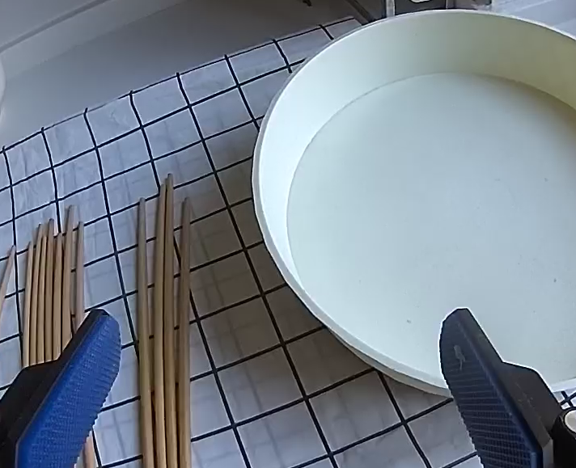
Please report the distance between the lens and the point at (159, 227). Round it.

37 cm

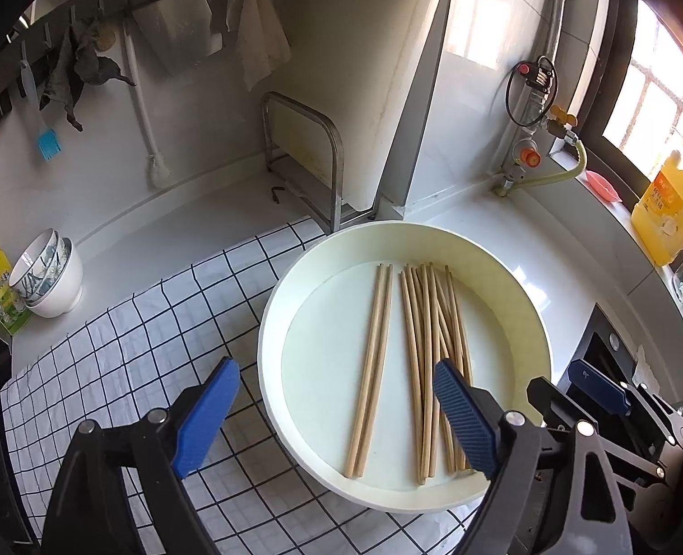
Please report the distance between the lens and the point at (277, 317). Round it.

25 cm

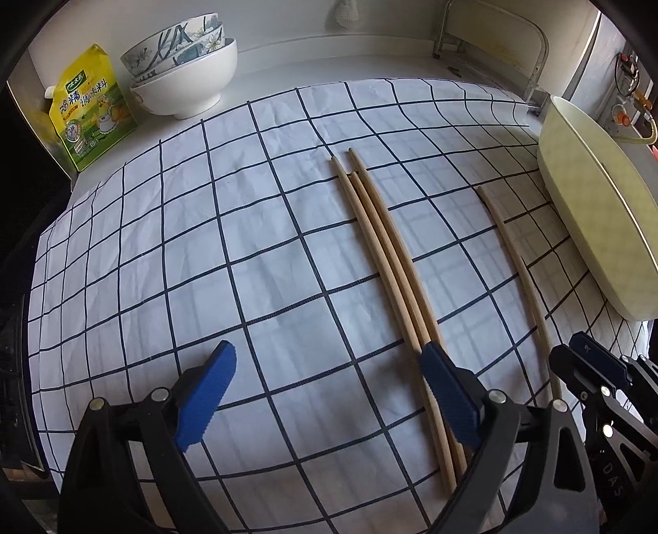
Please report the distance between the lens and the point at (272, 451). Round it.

10 cm

